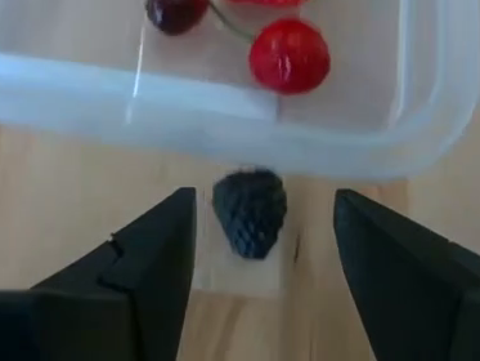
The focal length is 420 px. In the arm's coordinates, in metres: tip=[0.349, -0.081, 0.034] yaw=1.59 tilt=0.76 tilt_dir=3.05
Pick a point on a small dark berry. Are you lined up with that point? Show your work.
Small dark berry: at (250, 210)
Going straight down, the gripper lands at: (259, 216)
Offset right in the picture ≈ -0.002 m
Offset up in the picture ≈ 0.002 m
Picture right, in the arm's axes = (cos(yaw), sin(yaw)) = (cos(1.59), sin(1.59)) = (-0.019, 1.000)
Picture up, in the arm's axes = (-sin(yaw), cos(yaw)) = (-1.000, -0.019)
Move = offset right × picture right + offset up × picture up = -0.002 × (-0.019, 1.000) + 0.002 × (-1.000, -0.019) = (-0.002, -0.002) m
Goal = tip + move = (0.349, -0.081) + (-0.002, -0.002) = (0.347, -0.083) m
Distance to move = √((-0.002)² + (-0.002)²) = 0.003 m
Lined up (within 0.02 m)? 0.003 < 0.02, so yes
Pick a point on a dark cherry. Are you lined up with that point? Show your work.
Dark cherry: at (176, 3)
Going straight down, the gripper lands at: (259, 216)
Offset right in the picture ≈ -0.027 m
Offset up in the picture ≈ 0.074 m
Picture right, in the arm's axes = (cos(yaw), sin(yaw)) = (cos(1.59), sin(1.59)) = (-0.019, 1.000)
Picture up, in the arm's axes = (-sin(yaw), cos(yaw)) = (-1.000, -0.019)
Move = offset right × picture right + offset up × picture up = -0.027 × (-0.019, 1.000) + 0.074 × (-1.000, -0.019) = (-0.073, -0.028) m
Goal = tip + move = (0.349, -0.081) + (-0.073, -0.028) = (0.276, -0.109) m
Distance to move = √((-0.073)² + (-0.028)²) = 0.078 m
Lined up (within 0.02 m)? 0.078 ≥ 0.02, so no
